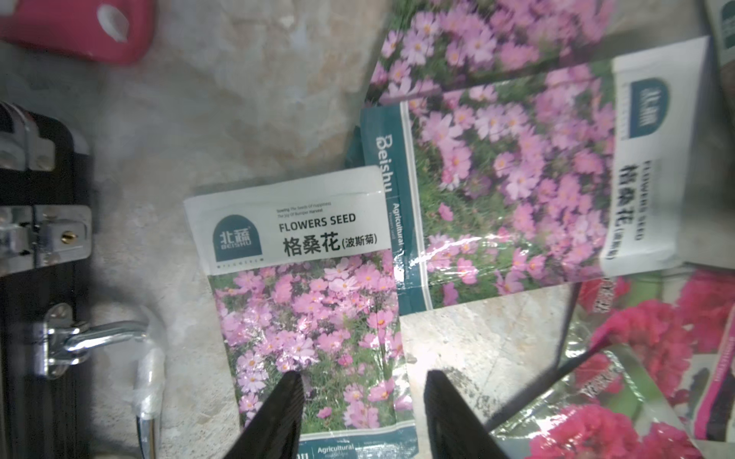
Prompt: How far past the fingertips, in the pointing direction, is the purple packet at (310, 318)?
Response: 5.6 centimetres

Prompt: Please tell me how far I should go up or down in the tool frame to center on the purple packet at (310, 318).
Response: Down 2.5 centimetres

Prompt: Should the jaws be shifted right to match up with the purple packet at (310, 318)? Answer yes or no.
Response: No

